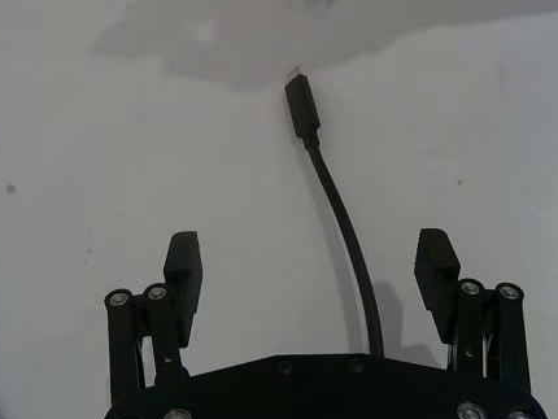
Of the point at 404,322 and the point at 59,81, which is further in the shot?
the point at 59,81

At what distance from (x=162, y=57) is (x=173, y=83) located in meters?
0.020

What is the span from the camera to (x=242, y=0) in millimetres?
274

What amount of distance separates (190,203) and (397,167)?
9.7cm

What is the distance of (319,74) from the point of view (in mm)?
244

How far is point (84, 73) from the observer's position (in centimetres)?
29.0

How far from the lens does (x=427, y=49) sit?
0.761ft

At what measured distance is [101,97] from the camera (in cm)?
28.0

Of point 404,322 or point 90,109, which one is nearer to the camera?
point 404,322

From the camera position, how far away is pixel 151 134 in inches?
10.31

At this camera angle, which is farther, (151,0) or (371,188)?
(151,0)

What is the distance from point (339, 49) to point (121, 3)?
143 millimetres

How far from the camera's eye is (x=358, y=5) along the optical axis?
0.251 m

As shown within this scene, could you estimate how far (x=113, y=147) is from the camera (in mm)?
266

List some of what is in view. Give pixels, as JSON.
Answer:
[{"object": "data cable", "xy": [303, 107]}]

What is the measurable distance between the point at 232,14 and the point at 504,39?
0.139 m

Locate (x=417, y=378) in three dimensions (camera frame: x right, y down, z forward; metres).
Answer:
(0.030, 0.036, 0.111)

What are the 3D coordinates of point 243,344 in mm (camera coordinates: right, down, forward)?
(-15, 55, 212)
